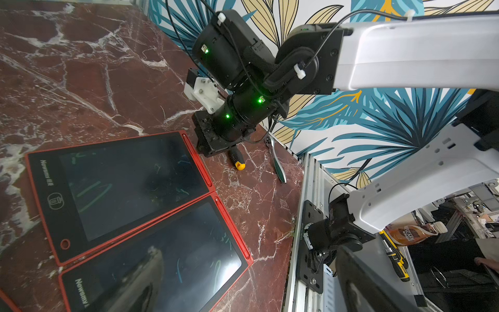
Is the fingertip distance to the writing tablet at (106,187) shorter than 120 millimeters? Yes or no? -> No
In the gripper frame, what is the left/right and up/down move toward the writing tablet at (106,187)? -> 207 millimeters left; 66 millimeters down
